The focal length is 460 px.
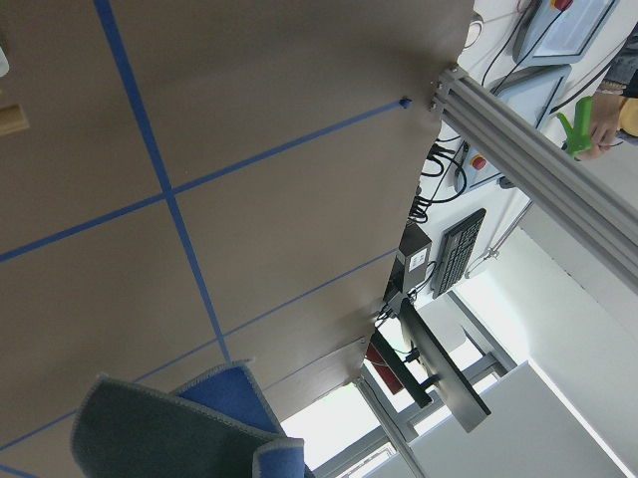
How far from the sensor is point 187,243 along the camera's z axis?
0.59 metres

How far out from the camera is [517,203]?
1.48 meters

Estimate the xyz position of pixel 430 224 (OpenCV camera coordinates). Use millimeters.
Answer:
(291, -45, 1221)

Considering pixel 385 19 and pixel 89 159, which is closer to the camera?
pixel 89 159

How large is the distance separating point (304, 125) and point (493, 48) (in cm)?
46.5

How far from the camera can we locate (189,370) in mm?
865

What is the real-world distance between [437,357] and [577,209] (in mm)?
687

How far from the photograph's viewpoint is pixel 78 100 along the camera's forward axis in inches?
14.80

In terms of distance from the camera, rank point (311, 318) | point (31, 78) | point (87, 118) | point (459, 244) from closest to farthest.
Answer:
1. point (31, 78)
2. point (87, 118)
3. point (311, 318)
4. point (459, 244)

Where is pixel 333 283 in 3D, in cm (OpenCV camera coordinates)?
(2.8, 8.3, 92.4)

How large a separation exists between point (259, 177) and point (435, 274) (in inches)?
42.42

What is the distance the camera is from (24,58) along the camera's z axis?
332 millimetres

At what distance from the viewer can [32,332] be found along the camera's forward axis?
55.2 cm

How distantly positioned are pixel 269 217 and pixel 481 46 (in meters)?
0.48

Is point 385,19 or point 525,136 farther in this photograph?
point 525,136

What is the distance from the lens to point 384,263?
0.99 metres

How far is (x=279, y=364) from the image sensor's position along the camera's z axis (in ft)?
3.63

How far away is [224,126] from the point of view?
48.0cm

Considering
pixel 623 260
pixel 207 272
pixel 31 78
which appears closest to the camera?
pixel 31 78

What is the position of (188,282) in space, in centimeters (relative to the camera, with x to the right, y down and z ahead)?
(-18.3, 5.7, 65.0)

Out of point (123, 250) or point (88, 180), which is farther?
point (123, 250)

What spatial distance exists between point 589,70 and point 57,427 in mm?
1316

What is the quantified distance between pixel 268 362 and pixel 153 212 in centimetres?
62.9
